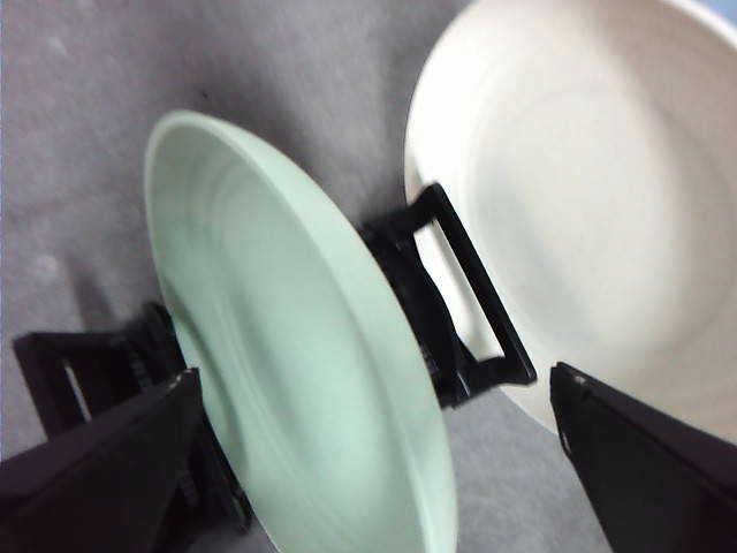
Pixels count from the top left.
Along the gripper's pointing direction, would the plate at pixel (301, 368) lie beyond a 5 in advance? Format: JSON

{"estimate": false}

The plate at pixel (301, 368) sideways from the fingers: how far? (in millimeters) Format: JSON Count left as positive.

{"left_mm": 32}

